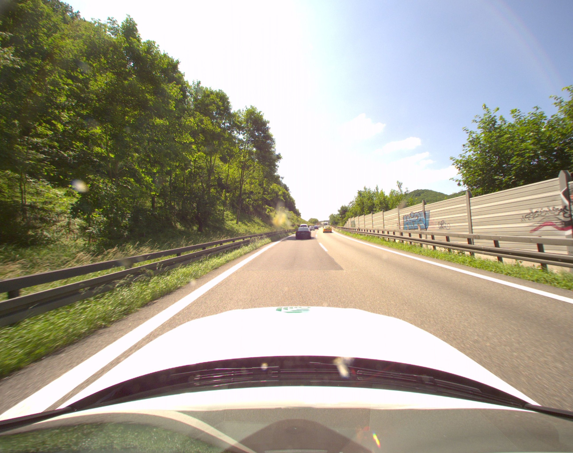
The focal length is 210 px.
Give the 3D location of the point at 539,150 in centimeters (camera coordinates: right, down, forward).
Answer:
(1167, -347, 1006)

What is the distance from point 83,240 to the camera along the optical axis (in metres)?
13.7

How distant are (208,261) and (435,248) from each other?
1147 cm

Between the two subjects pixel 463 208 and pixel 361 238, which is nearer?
pixel 463 208

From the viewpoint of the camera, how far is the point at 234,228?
3108 cm

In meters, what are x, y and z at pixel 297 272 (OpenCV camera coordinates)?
(0.23, 1.53, 7.01)

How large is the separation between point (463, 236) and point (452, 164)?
478 cm

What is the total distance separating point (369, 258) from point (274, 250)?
20.0ft

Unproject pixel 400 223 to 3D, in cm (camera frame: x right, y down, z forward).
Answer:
(969, -13, 1890)

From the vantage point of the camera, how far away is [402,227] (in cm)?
1854

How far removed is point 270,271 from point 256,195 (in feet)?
126

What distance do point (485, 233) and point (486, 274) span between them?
15.6 feet

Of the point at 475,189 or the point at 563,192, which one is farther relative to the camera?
the point at 475,189

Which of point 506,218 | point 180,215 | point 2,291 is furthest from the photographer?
point 180,215

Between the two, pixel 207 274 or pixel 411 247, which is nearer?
pixel 207 274

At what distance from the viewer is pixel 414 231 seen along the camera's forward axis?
45.1 ft

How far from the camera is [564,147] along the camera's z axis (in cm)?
982

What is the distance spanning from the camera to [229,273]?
7133 mm

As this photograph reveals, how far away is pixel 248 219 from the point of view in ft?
134

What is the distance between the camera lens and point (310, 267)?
7.93m

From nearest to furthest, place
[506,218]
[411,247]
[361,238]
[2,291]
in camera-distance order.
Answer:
[2,291] < [506,218] < [411,247] < [361,238]

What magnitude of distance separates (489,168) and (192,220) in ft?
92.6

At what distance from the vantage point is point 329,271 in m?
7.21
